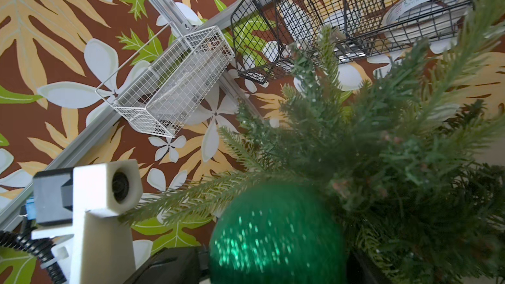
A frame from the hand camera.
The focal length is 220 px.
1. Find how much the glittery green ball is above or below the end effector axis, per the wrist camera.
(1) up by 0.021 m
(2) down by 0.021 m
1
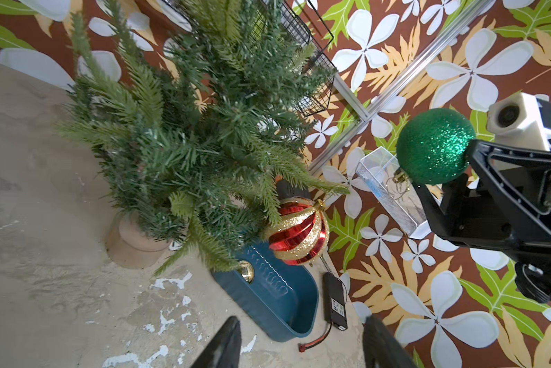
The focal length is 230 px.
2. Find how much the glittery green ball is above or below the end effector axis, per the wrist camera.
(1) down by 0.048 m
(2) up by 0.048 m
2
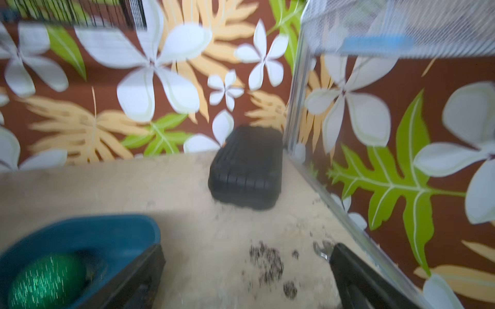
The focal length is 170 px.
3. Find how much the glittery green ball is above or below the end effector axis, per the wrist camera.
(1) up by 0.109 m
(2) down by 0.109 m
2
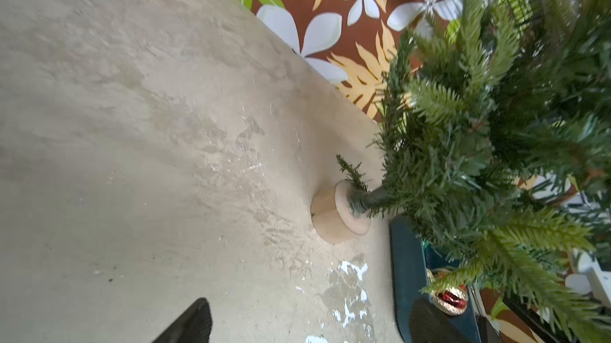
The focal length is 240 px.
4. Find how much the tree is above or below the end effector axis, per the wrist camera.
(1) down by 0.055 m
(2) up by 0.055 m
2
